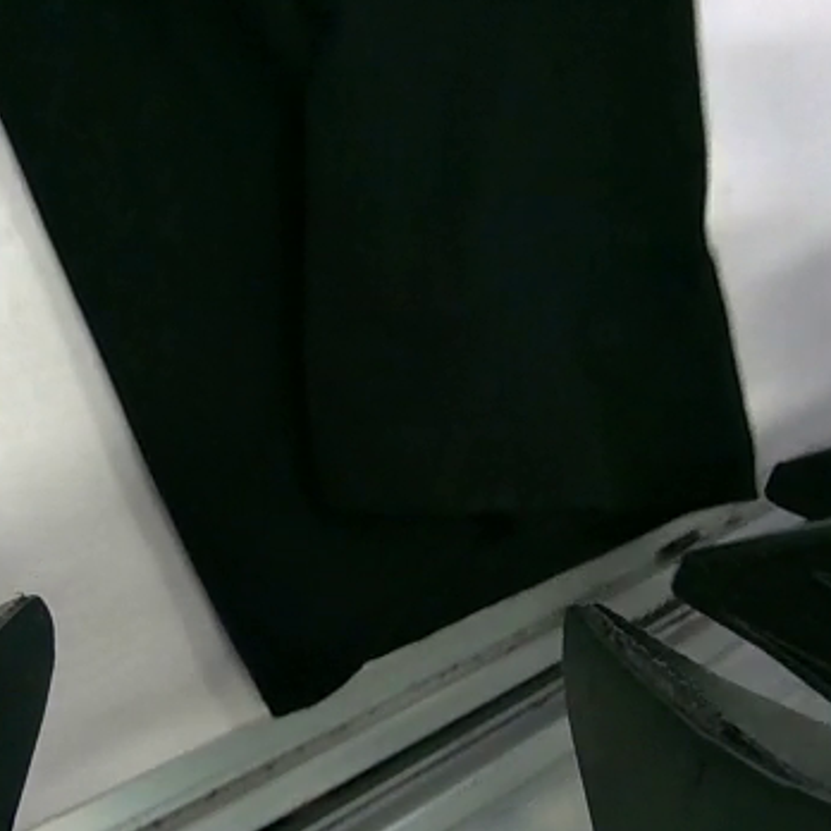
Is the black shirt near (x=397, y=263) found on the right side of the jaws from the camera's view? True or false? True.
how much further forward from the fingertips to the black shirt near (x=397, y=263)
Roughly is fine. 4 inches.
